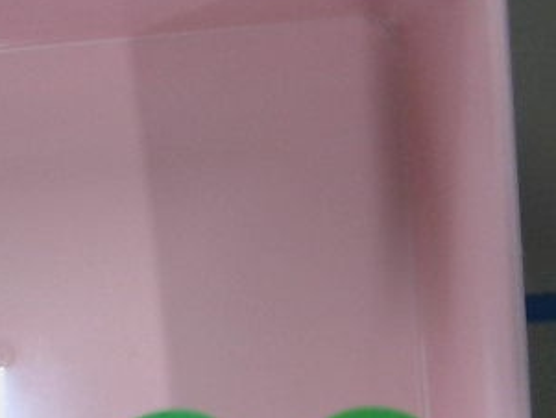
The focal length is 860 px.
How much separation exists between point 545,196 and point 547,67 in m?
0.044

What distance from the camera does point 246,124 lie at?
0.301 m

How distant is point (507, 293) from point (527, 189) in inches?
3.87

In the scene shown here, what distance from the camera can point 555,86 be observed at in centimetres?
30.3

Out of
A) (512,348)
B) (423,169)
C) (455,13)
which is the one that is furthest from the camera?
(423,169)

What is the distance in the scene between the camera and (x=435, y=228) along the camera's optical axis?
28.7 centimetres

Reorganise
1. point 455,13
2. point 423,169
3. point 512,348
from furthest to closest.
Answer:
point 423,169
point 455,13
point 512,348

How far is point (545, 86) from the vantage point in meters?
0.303

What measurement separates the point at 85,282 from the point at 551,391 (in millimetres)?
168

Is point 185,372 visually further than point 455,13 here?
Yes

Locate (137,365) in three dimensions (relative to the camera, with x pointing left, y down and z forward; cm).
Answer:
(5.1, 5.6, 30.5)

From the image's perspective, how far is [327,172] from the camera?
0.302m

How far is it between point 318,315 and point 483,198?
95mm

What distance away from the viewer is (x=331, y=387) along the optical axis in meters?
0.305

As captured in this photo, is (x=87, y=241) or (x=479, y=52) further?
(x=87, y=241)

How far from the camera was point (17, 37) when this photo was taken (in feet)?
0.963

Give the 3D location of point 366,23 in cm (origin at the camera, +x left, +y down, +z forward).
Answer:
(-3.0, -6.3, 29.9)

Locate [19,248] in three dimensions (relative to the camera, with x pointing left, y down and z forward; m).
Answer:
(0.093, 0.014, 0.304)

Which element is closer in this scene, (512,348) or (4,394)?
(512,348)

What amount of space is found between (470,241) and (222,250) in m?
0.095

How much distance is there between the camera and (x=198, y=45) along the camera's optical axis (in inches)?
11.84

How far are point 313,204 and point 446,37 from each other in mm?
77

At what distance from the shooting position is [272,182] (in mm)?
302
